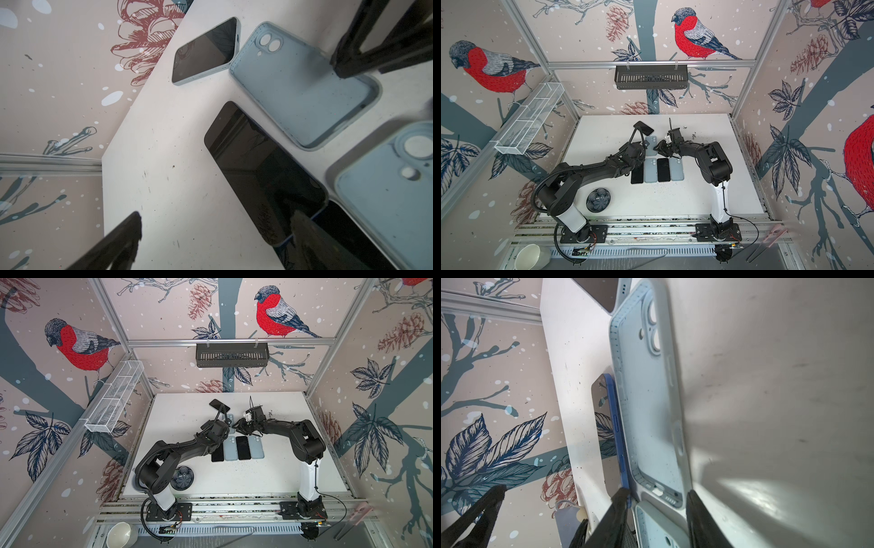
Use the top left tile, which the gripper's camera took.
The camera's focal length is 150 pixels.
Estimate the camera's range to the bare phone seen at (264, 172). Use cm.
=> roughly 16.1 centimetres
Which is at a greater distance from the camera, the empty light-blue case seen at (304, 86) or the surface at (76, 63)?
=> the surface at (76, 63)
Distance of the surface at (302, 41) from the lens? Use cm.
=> roughly 16.5 centimetres
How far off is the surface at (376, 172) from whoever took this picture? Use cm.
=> roughly 11.3 centimetres
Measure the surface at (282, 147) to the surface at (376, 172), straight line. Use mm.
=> roughly 69 millimetres
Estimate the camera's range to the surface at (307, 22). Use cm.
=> roughly 16.8 centimetres
